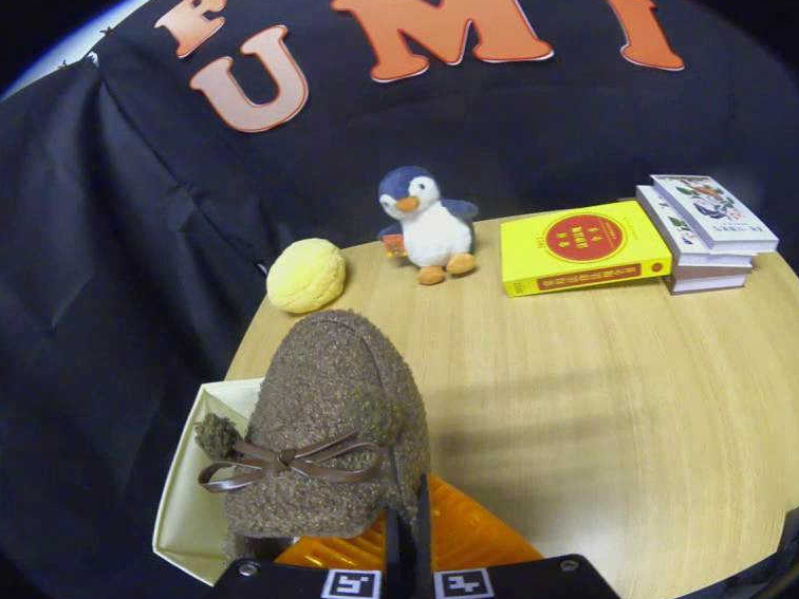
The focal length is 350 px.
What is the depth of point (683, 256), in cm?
38.1
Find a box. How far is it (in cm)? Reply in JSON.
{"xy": [591, 246], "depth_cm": 46.4}
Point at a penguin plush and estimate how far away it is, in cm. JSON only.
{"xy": [435, 217], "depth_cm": 55.5}
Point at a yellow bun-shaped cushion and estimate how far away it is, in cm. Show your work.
Location: (304, 280)
Opposite edges: (267, 275), (345, 275)
Size in pixels = 345 - 267 = 78 px
True size ~ 15.4 cm
Depth = focal length * true size / size in pixels = 350 * 15.4 / 78 = 69.1 cm
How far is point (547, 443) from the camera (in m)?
0.36
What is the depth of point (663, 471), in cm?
28.0
